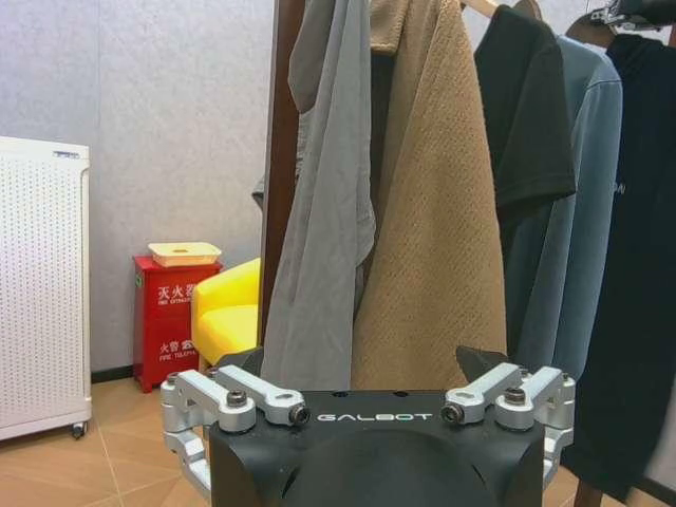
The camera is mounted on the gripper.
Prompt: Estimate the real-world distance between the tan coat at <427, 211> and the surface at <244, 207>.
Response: 75.1 inches.

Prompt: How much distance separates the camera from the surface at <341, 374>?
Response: 14.0 inches.

